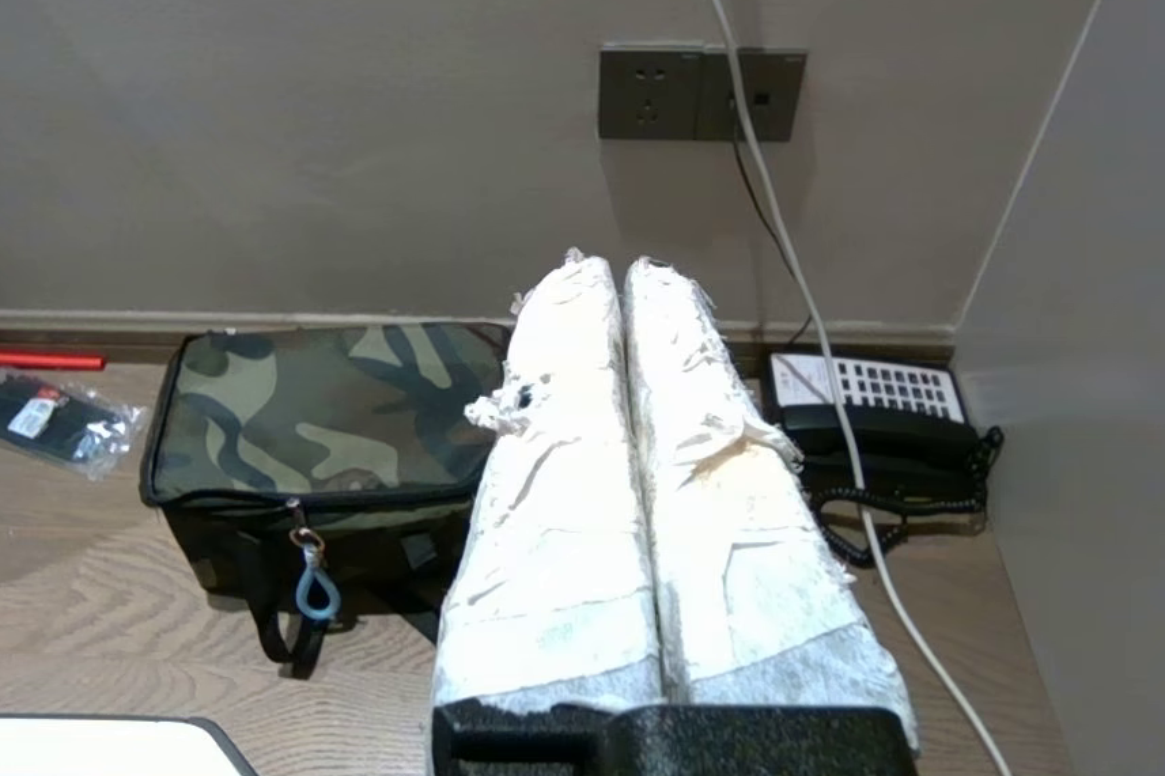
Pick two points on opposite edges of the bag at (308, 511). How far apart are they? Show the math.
Actual span ≈ 30.8 cm
Endpoints: (287, 661), (335, 329)
Span in pixels = √((335 - 287)² + (661 - 329)²) = 335 px
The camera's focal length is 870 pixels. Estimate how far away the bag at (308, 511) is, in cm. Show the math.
Depth = focal length · actual span / span in pixels = 870 · 30.8 / 335 = 80.0 cm
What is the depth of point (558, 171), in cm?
85.5
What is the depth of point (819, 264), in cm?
93.3
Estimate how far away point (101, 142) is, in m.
0.848
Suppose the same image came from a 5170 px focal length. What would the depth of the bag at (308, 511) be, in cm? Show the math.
Depth = focal length · actual span / span in pixels = 5170 · 30.8 / 335 = 475.3 cm
